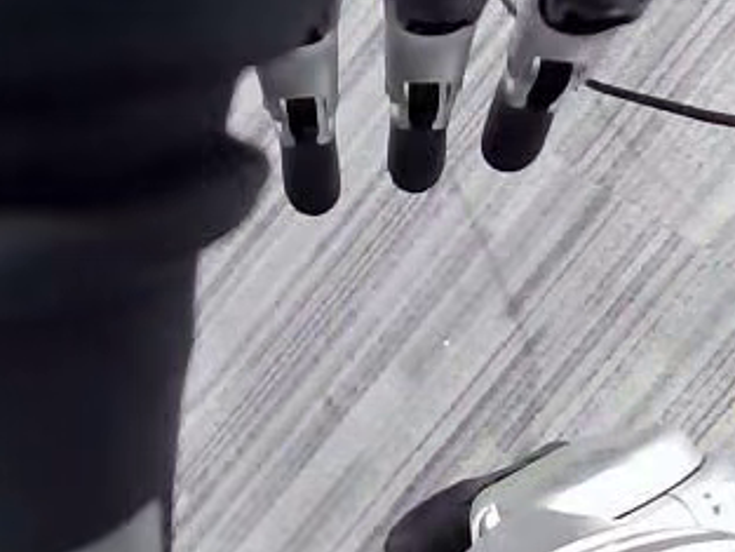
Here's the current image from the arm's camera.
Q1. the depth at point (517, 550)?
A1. 28.1 centimetres.

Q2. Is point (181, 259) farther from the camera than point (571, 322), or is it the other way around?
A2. Point (571, 322).

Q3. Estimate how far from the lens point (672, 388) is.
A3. 59.3 centimetres.

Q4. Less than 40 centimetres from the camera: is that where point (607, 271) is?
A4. No.

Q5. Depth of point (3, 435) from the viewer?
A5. 6.8 centimetres.

